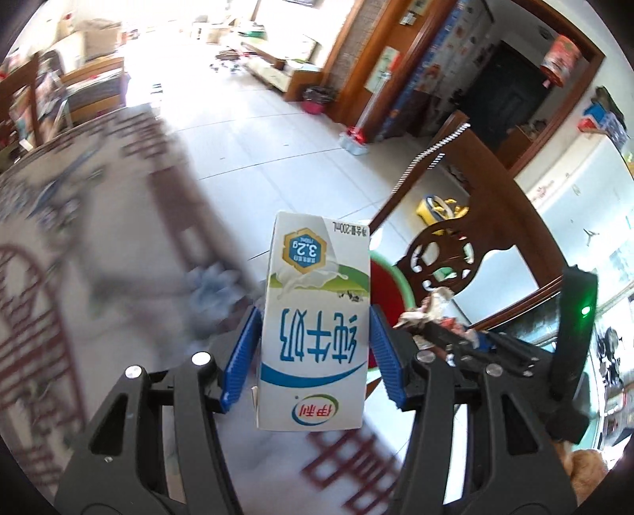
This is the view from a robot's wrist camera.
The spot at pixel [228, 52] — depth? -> 88.0 inches.
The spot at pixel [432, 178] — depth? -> 90.1 inches.
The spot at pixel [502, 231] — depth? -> 14.9 inches.
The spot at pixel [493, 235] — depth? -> 15.6 inches.
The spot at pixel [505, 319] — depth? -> 14.6 inches.
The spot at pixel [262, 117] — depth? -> 72.8 inches.
